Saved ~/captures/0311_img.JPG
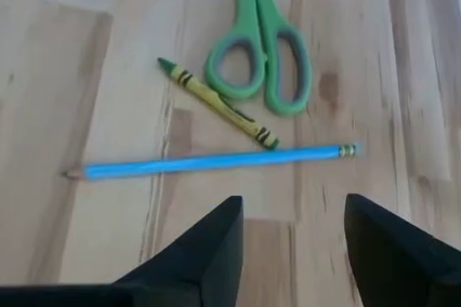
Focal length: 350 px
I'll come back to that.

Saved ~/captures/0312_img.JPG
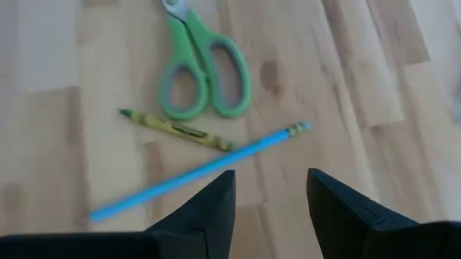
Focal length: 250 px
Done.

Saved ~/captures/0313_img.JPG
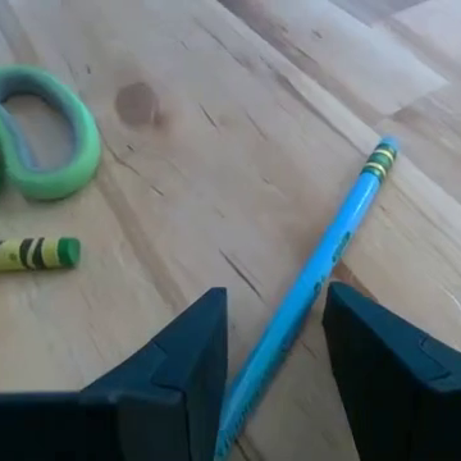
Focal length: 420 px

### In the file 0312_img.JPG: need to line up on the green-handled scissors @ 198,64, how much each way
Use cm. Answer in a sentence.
Shift 5.1 centimetres to the left and 4.0 centimetres up.

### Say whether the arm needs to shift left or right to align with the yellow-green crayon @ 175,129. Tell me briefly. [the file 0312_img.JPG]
Easy: left.

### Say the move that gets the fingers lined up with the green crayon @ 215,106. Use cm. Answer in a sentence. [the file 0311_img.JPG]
Jog 3.9 centimetres to the left and 0.2 centimetres up.

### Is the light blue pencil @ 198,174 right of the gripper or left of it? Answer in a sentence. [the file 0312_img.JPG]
Pretty sure it's left.

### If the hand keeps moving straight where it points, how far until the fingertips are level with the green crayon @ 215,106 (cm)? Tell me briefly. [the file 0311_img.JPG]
Roughly 12.1 centimetres.

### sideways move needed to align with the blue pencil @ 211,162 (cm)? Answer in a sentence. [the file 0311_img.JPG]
It's 4.0 centimetres to the left.

